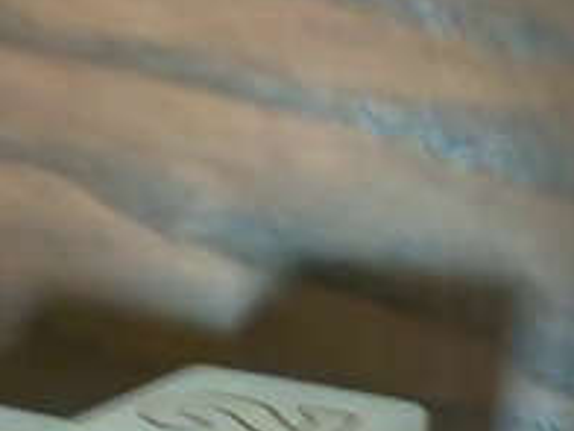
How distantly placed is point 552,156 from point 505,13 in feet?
0.05

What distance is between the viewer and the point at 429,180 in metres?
0.10

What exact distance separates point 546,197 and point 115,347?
0.181 ft

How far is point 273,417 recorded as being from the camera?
0.10 meters

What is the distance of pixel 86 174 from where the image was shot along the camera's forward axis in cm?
12.0

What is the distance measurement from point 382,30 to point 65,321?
52mm

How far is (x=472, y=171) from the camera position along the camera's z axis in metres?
0.10

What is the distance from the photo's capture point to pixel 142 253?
0.12m

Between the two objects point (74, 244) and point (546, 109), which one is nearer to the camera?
point (546, 109)

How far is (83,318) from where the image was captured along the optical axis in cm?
12.2

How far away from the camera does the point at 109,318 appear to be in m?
0.12

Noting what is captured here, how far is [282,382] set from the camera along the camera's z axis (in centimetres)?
10.9

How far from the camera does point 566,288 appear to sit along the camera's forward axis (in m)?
0.10

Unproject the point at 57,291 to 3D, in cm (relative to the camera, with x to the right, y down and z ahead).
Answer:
(-2.7, 1.0, 12.3)

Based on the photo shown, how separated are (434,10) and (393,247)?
2.5 cm

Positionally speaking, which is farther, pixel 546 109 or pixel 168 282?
pixel 168 282

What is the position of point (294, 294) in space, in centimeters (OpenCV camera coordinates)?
(0.1, 0.9, 11.0)

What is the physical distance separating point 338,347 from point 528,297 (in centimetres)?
2.3

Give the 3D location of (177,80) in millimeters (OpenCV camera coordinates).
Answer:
(-11, -15, 113)
